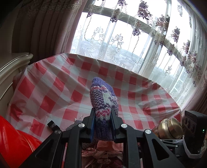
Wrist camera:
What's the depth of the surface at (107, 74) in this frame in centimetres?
51.0 centimeters
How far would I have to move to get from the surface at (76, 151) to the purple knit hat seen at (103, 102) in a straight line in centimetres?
7.9 centimeters
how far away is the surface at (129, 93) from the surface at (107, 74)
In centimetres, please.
19.4 centimeters
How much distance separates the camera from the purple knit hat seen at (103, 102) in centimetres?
11.5 centimeters
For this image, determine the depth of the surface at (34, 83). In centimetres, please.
20.9 centimeters
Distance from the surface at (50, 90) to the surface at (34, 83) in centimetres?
7.8 centimeters
